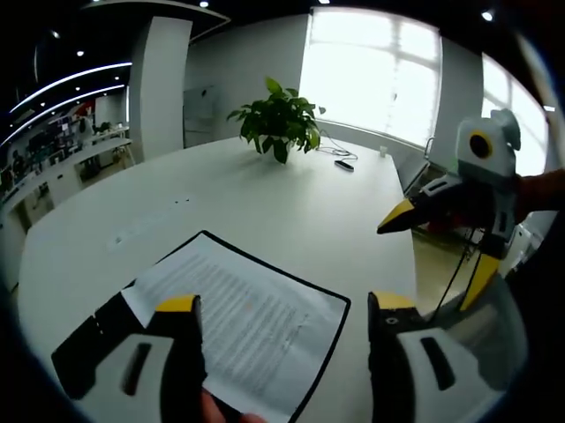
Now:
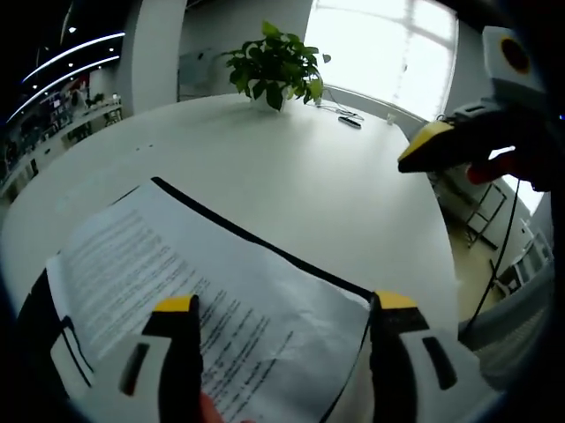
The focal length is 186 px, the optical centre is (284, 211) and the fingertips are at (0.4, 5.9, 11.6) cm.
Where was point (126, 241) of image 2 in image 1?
[201, 273]
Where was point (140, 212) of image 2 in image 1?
[203, 256]
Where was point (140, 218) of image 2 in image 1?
[206, 258]
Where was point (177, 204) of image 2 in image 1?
[225, 249]
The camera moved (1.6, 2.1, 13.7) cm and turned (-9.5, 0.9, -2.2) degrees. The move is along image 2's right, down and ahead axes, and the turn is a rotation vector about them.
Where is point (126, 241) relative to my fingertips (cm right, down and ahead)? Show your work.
Same point in image 1: (201, 273)
Lens distortion: too large to triangulate
Depth ≈ 13.3 cm
Right of the camera ≈ -15.6 cm
Down from the camera ≈ 3.0 cm
From the fingertips = (right, down, depth) - fingertips = (-15.6, 3.0, 13.3) - (0.4, 5.9, 11.6) = (-16.0, -2.9, 1.7) cm
Is that point where the fingertips would close? no
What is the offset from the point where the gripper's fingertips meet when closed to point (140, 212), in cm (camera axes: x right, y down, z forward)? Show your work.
Same point in image 1: (203, 256)
Lens distortion: too large to triangulate
Depth ≈ 16.5 cm
Right of the camera ≈ -16.3 cm
Down from the camera ≈ 0.2 cm
From the fingertips = (right, down, depth) - fingertips = (-16.3, 0.2, 16.5) - (0.4, 5.9, 11.6) = (-16.7, -5.7, 4.9) cm
Is that point where the fingertips would close? no
